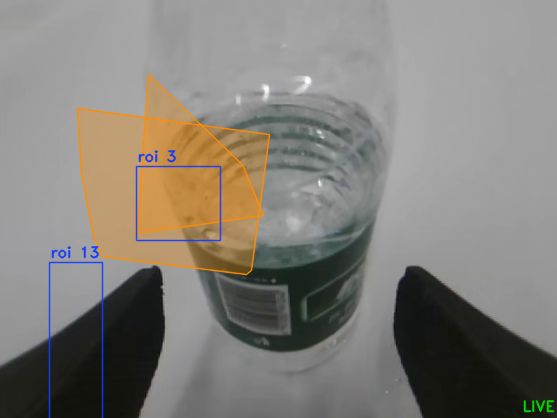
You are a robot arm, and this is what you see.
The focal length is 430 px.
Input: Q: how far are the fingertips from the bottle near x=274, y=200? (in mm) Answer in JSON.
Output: {"answer_mm": 107}
